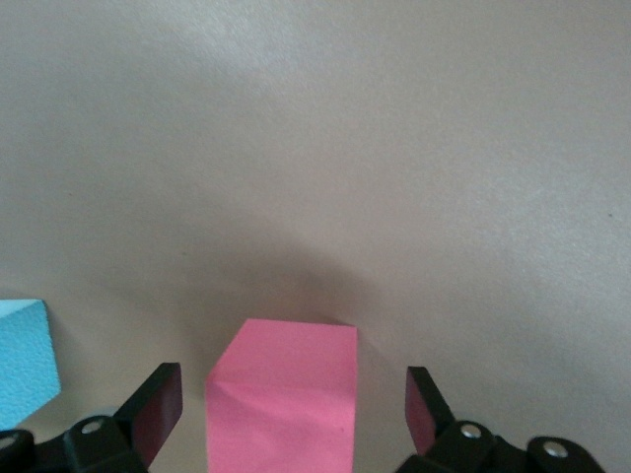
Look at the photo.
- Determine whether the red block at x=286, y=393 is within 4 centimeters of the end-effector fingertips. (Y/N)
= Y
